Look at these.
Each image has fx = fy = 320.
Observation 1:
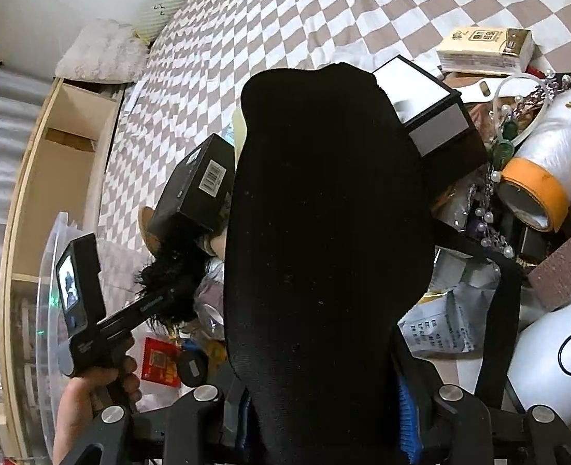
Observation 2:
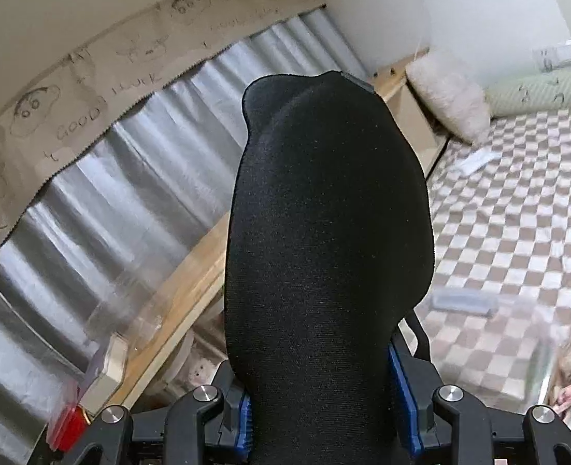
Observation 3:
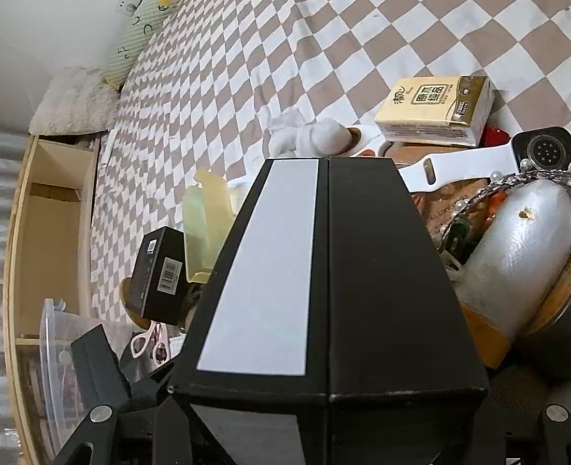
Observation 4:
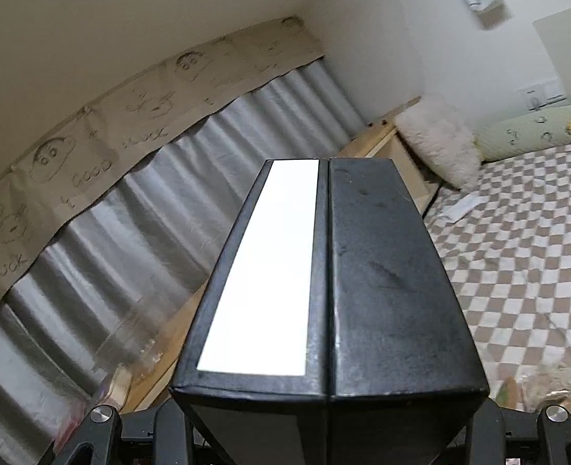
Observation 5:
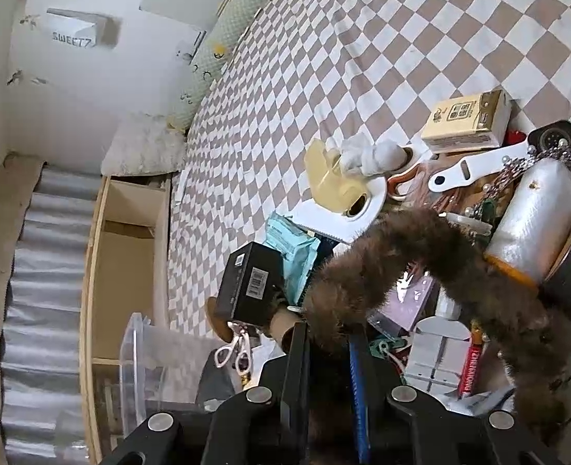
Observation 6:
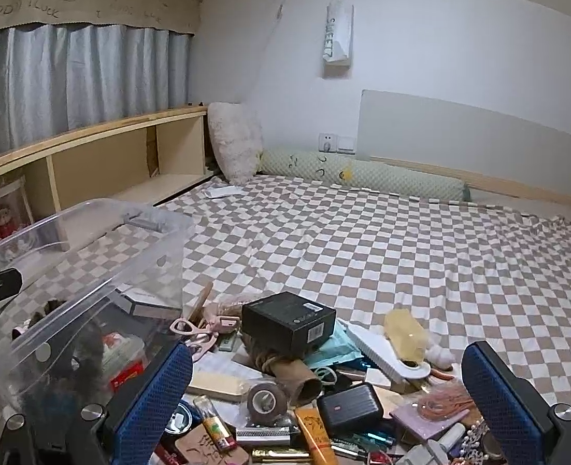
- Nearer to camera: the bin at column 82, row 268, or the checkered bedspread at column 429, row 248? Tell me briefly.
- The bin.
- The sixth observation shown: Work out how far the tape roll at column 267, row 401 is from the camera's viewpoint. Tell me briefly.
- The depth is 34 centimetres.
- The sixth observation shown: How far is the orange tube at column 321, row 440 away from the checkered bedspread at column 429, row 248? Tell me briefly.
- Roughly 63 centimetres.
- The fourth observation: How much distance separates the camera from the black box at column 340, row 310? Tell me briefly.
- I'd say 6 centimetres.
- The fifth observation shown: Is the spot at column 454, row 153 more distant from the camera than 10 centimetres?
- Yes
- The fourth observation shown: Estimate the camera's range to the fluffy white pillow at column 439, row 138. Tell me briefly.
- About 91 centimetres.
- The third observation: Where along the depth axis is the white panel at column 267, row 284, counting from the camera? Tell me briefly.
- Roughly 7 centimetres.
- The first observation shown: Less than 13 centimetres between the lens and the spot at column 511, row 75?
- No
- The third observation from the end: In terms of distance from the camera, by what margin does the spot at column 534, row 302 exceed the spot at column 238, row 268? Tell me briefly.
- Roughly 38 centimetres farther from the camera.
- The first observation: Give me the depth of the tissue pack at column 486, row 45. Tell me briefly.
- Depth: 17 centimetres.
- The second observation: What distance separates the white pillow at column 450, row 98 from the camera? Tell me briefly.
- It's 82 centimetres away.
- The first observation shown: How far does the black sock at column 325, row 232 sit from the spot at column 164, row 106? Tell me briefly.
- Just about 74 centimetres.
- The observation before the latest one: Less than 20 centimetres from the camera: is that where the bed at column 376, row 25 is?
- No
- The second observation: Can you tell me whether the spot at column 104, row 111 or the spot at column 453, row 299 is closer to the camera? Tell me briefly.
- The spot at column 453, row 299 is in front.
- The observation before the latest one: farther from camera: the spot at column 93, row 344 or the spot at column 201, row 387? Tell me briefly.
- The spot at column 93, row 344, I'd say.
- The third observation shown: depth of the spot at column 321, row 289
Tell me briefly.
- I'd estimate 7 centimetres.
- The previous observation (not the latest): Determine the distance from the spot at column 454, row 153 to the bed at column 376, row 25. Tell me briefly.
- About 27 centimetres apart.
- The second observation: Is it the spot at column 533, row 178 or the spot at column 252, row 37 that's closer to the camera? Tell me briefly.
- Pretty sure it's the spot at column 533, row 178.
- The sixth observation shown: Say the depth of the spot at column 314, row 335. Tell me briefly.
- I'd estimate 42 centimetres.
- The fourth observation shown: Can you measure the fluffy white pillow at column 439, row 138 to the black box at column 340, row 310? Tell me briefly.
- It's about 102 centimetres.
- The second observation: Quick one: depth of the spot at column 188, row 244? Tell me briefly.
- The camera is 81 centimetres from the spot at column 188, row 244.
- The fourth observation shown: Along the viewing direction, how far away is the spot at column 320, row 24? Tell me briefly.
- About 118 centimetres.
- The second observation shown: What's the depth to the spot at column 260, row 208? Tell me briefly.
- Estimated at 9 centimetres.
